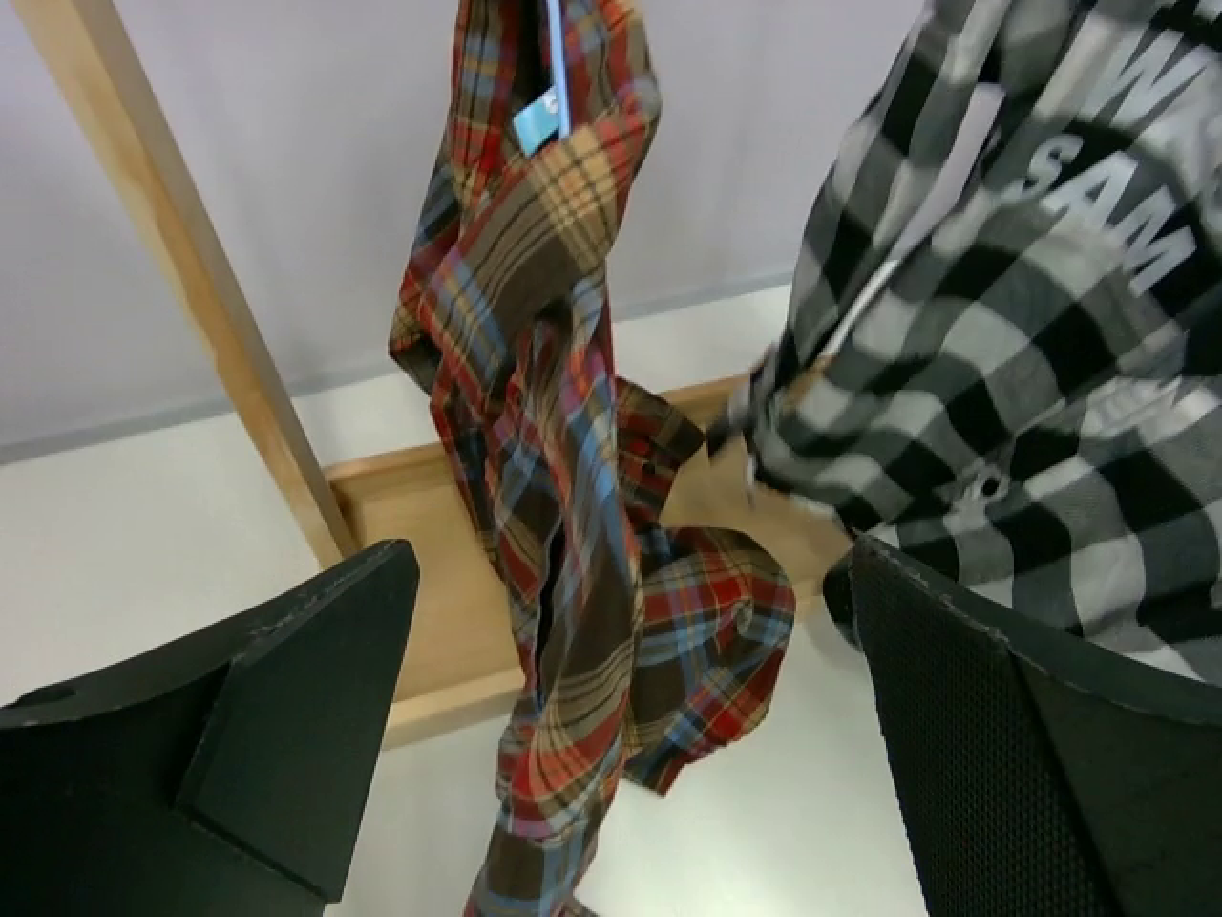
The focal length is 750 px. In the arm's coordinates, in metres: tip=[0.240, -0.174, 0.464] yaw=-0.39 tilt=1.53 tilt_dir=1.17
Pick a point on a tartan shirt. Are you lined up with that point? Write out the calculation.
Tartan shirt: at (516, 268)
Going straight down, the gripper lands at: (598, 755)
Error right in the picture ≈ -0.034 m
Error up in the picture ≈ 0.122 m
Picture right, in the arm's axes = (cos(yaw), sin(yaw)) = (cos(-0.39), sin(-0.39)) = (0.925, -0.380)
Picture up, in the arm's axes = (-sin(yaw), cos(yaw)) = (0.380, 0.925)
Move = error right · picture right + error up · picture up = -0.034 · (0.925, -0.380) + 0.122 · (0.380, 0.925) = (0.015, 0.126) m
Target = tip + move = (0.240, -0.174) + (0.015, 0.126) = (0.255, -0.048) m
Distance to move = √(0.015² + 0.126²) = 0.127 m
Lined up (within 0.02 m)? 0.127 ≥ 0.02, so no
